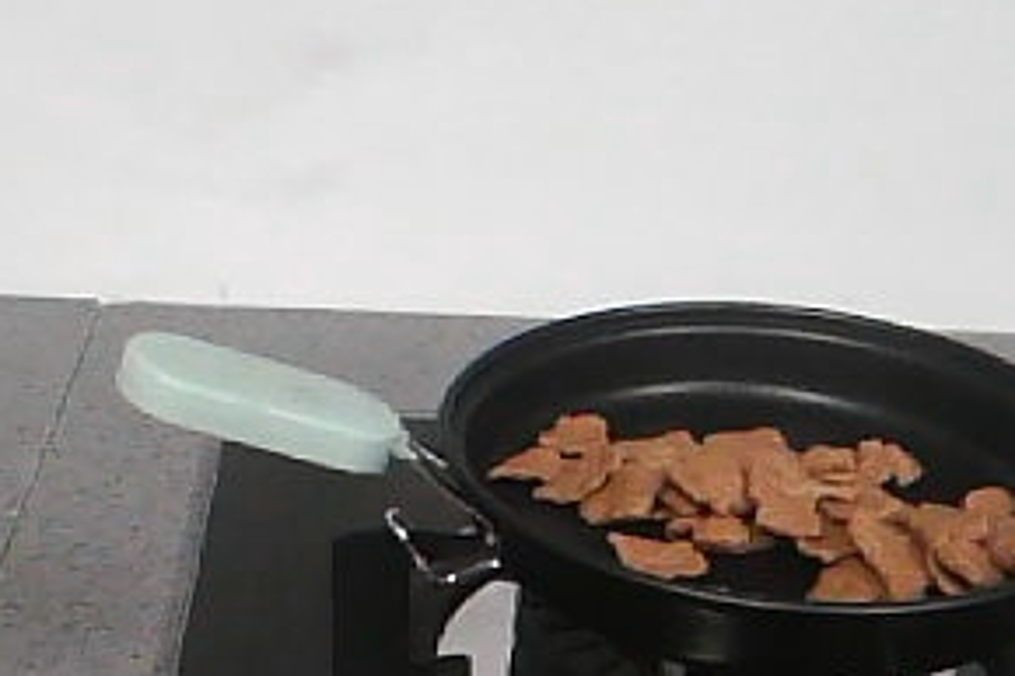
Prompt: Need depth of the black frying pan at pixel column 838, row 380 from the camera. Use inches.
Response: 19.2 in

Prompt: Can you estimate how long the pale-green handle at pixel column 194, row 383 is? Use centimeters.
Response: 6.5 cm

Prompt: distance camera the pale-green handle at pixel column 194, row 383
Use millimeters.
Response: 370 mm

